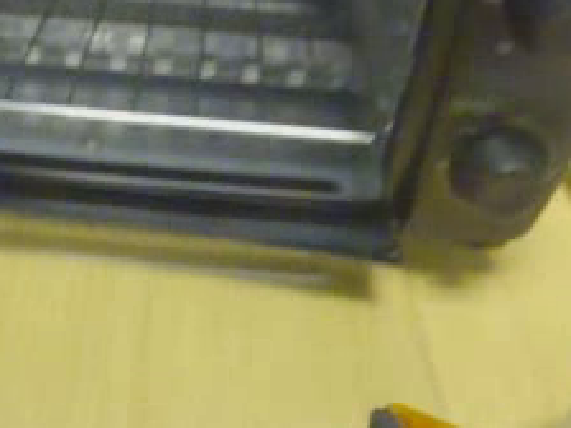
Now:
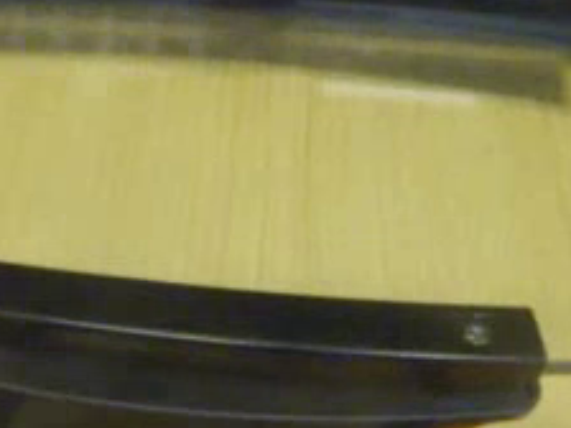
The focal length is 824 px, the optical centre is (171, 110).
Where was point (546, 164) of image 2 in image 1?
[345, 357]
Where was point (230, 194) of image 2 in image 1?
[71, 366]
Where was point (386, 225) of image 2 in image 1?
[200, 394]
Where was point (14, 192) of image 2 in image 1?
out of view
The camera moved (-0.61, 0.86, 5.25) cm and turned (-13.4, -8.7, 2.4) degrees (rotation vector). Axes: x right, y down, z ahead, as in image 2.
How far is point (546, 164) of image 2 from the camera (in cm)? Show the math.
Match in image 1: (345, 357)
Lens distortion: too large to triangulate
Depth by eye: about 23.5 cm
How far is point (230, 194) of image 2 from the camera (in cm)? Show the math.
Match in image 1: (71, 366)
Lens distortion: too large to triangulate
Depth by eye: about 23.5 cm
